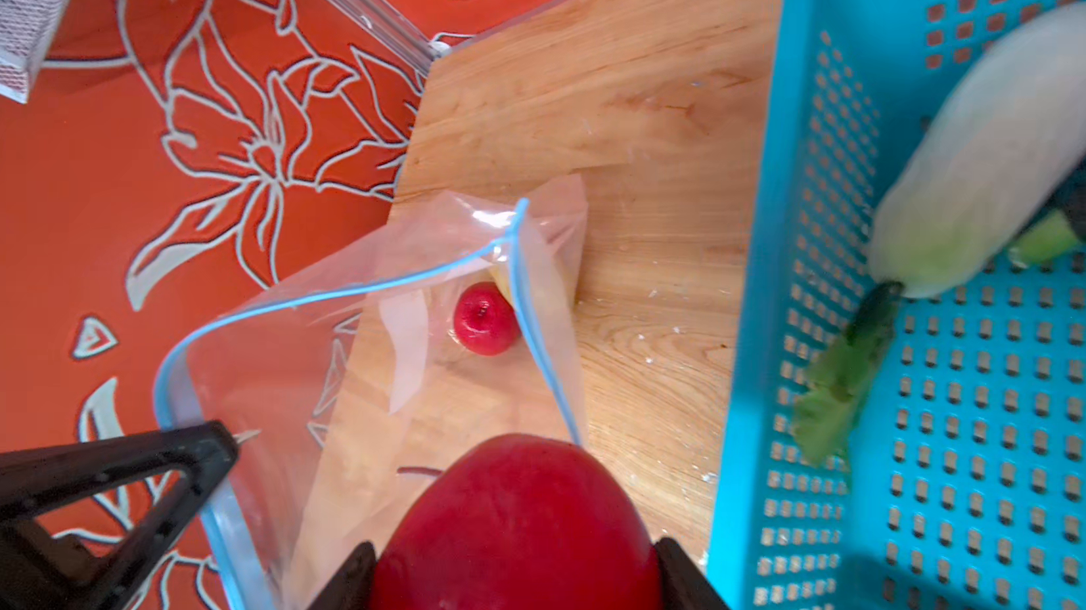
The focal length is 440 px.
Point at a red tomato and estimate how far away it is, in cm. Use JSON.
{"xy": [516, 600], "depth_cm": 7.3}
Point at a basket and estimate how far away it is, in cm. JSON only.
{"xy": [941, 581], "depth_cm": 20.0}
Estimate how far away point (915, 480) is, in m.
0.212
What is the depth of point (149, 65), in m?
0.480
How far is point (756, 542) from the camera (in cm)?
16.9
